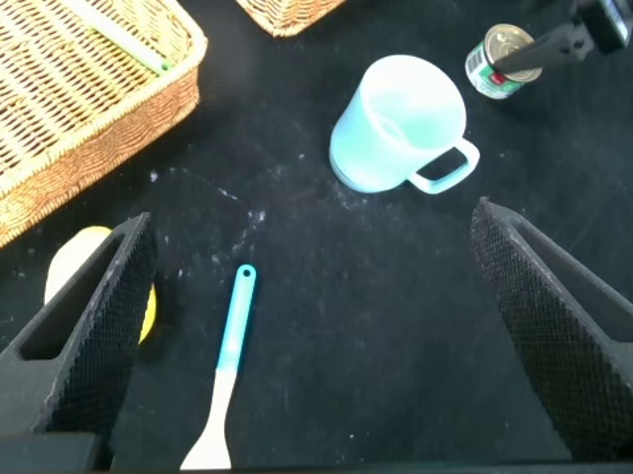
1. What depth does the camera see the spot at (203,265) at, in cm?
The camera is 32.0 centimetres from the spot at (203,265).
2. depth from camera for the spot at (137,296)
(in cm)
Approximately 10.5 centimetres.
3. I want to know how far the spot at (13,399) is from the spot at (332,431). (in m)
Around 0.284 metres, point to point.
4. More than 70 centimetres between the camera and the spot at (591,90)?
no
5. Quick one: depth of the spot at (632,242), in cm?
Roughly 46.1 centimetres from the viewpoint.
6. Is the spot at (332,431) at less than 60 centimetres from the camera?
yes
